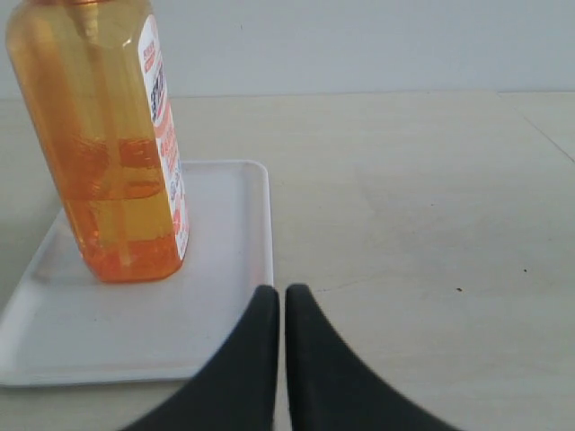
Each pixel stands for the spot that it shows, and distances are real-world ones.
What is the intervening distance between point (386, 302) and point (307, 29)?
17.00 inches

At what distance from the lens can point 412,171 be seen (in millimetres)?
490

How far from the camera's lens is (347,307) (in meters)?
0.327

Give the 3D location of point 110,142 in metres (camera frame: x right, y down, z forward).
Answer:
(-0.110, -0.034, 0.279)

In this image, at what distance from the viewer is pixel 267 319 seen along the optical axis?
0.305ft

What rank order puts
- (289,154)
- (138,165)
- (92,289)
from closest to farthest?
1. (138,165)
2. (92,289)
3. (289,154)

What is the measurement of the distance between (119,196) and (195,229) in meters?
0.110

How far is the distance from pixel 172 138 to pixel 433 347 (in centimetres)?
23.7

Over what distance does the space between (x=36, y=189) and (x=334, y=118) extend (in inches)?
14.53

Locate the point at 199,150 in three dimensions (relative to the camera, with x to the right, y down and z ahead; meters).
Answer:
(-0.104, -0.056, 0.528)

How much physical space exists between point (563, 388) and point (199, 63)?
1.866ft

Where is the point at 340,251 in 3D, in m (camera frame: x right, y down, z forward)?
(0.047, 0.047, 0.378)

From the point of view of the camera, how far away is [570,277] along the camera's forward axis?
13.94 inches

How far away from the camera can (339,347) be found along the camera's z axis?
81mm

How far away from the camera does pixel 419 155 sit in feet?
1.702

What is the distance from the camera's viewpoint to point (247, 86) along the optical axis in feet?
2.191

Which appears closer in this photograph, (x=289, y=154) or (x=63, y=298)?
(x=63, y=298)

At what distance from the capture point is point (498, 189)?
458 millimetres

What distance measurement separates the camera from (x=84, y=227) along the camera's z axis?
31.3 centimetres

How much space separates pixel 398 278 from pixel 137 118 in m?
0.227

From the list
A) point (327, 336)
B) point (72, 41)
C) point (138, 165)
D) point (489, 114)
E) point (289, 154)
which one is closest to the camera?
point (327, 336)

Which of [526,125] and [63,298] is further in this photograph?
[526,125]
